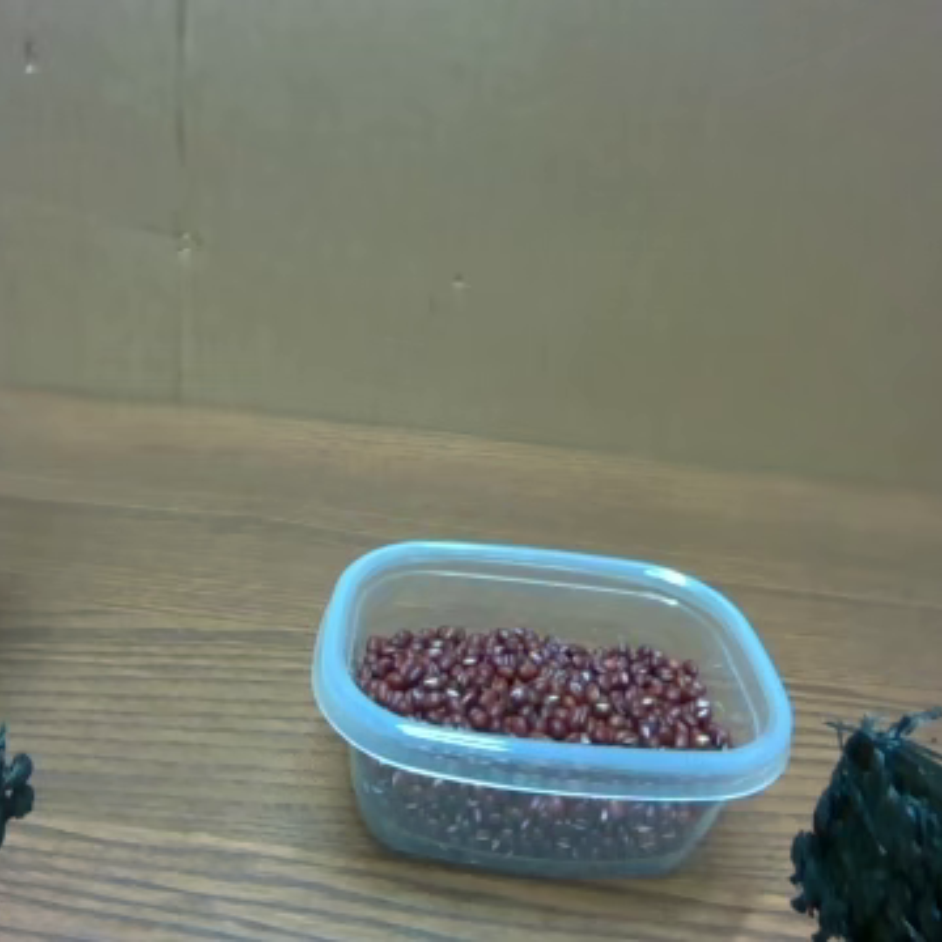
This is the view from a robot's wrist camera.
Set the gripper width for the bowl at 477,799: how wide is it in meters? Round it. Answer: 0.15 m
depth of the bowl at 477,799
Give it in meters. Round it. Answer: 0.26 m
